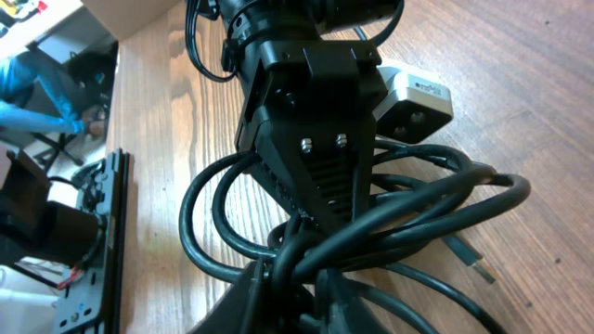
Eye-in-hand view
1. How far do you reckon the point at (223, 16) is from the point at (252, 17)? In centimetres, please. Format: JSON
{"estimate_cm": 3.0}
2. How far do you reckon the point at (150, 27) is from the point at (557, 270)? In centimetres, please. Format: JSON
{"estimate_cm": 78.8}
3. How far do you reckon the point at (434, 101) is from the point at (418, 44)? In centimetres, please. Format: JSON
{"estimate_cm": 18.8}
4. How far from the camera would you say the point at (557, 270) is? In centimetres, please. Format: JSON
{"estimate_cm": 19.7}
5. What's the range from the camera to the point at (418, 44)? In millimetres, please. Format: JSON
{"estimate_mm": 337}
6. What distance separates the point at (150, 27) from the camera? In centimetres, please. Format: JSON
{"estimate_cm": 67.4}
